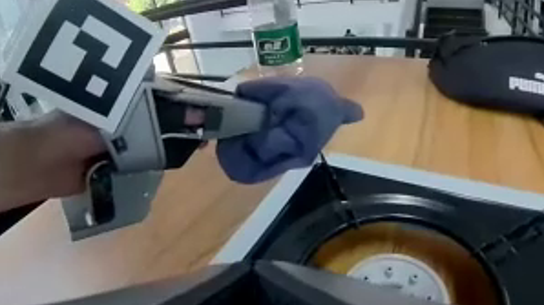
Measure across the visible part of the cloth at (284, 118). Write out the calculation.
Physical span ~ 8.8 cm
Opposite edges: (270, 77), (300, 165)
Span in the image = sqrt((300 - 270)**2 + (165 - 77)**2) = 93 px
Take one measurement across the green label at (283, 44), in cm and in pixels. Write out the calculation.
Physical span ~ 8.6 cm
Opposite edges: (255, 50), (300, 41)
Span in the image = sqrt((300 - 255)**2 + (50 - 41)**2) = 46 px
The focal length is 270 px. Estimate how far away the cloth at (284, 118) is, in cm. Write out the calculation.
Distance from the camera = focal length * physical span / span in the image = 270 * 8.8 / 93 = 25.5 cm
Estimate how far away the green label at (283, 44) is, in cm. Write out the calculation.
Distance from the camera = focal length * physical span / span in the image = 270 * 8.6 / 46 = 50.5 cm
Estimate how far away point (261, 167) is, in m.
0.264
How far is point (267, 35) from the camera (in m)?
0.494
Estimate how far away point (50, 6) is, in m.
0.107
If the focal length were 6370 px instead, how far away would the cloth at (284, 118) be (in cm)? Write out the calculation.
Distance from the camera = focal length * physical span / span in the image = 6370 * 8.8 / 93 = 602.8 cm
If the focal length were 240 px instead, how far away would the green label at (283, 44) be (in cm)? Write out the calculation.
Distance from the camera = focal length * physical span / span in the image = 240 * 8.6 / 46 = 44.9 cm
